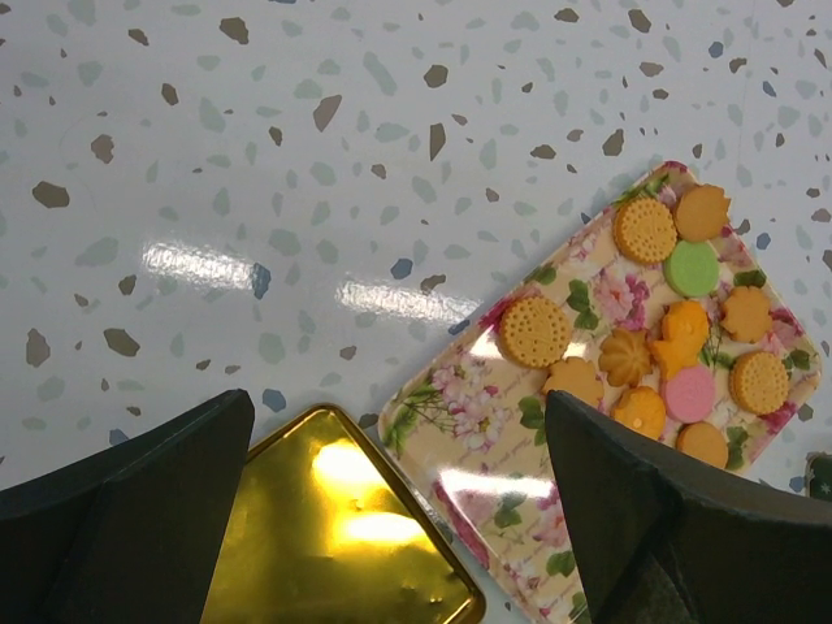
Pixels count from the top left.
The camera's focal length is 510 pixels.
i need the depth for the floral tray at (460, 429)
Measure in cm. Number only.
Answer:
32.8
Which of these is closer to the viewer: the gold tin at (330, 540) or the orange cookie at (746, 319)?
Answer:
gold tin
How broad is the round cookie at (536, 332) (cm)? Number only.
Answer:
4.9
